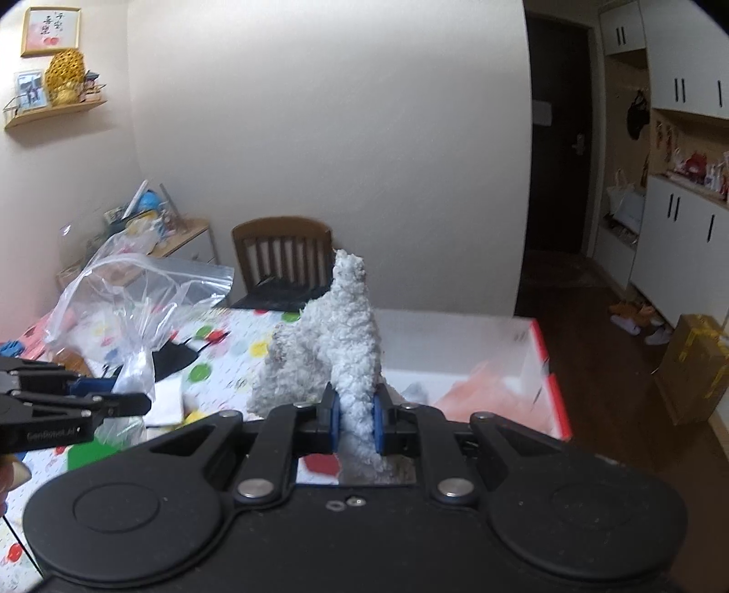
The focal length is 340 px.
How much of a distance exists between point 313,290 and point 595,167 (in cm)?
259.2

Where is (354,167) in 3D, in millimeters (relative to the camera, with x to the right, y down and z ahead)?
(-8, -518, 1156)

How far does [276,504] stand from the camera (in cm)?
5.2

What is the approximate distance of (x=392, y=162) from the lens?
3.693 ft

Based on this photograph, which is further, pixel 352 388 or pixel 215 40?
pixel 215 40

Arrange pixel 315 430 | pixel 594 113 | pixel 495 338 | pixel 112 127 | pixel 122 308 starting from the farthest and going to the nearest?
1. pixel 594 113
2. pixel 112 127
3. pixel 495 338
4. pixel 122 308
5. pixel 315 430

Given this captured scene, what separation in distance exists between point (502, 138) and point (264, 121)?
87.2 cm

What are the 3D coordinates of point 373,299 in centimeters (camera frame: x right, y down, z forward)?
(6.9, -4.6, 142.7)

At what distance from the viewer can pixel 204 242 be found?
1.319 m

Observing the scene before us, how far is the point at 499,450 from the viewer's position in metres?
0.070

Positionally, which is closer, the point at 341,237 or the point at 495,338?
the point at 495,338

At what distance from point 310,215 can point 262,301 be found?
38.0cm

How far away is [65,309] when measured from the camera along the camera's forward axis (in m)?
0.201

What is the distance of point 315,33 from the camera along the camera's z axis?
0.902 meters

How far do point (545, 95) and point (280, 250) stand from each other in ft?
8.031

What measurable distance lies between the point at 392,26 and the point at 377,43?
0.086 metres

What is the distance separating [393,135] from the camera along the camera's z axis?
1.074 metres

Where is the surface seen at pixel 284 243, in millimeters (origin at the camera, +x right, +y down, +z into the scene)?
(-296, -272, 1340)

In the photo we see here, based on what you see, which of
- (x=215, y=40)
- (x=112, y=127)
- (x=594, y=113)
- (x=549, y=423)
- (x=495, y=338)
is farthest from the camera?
(x=594, y=113)

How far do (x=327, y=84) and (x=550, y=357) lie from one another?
1.655 meters

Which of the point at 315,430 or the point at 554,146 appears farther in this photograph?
the point at 554,146

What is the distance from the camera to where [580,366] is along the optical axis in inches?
59.24

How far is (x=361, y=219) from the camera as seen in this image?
125.7cm
